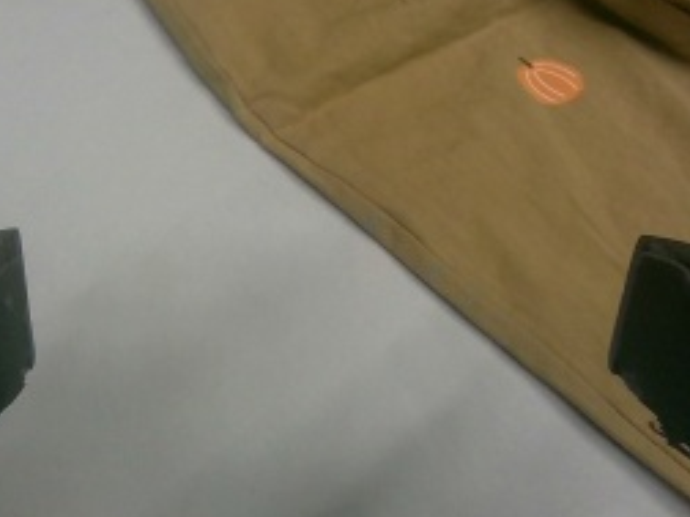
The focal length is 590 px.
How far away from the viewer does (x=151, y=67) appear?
0.20 m

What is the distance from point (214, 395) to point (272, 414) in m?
0.01

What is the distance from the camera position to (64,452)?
127 millimetres

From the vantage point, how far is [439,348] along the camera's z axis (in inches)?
6.28

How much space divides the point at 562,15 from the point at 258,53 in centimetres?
12.7

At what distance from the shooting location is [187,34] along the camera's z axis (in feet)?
0.68

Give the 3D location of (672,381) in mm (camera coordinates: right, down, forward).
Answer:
(42, 16, 85)

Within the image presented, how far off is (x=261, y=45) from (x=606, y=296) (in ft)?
0.46

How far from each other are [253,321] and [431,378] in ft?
0.15

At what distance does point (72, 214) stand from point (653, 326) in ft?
0.46

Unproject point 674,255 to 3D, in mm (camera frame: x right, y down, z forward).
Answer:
(43, -1, 84)

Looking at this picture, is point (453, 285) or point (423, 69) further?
point (423, 69)

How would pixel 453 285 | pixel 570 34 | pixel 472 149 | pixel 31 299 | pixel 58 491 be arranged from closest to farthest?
pixel 58 491 → pixel 31 299 → pixel 453 285 → pixel 472 149 → pixel 570 34

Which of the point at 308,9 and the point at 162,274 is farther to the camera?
the point at 308,9

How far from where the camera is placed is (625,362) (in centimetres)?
9.1

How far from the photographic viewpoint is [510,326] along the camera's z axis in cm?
16.7

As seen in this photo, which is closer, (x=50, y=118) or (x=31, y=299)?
(x=31, y=299)

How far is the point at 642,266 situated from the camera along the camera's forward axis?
0.284ft

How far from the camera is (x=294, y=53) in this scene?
210mm

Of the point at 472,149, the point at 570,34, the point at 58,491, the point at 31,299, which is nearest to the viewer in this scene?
the point at 58,491

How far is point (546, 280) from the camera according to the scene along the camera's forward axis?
0.18 m

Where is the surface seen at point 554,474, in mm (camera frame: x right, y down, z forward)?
(48, 50, 148)

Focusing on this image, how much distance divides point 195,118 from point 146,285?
63 mm
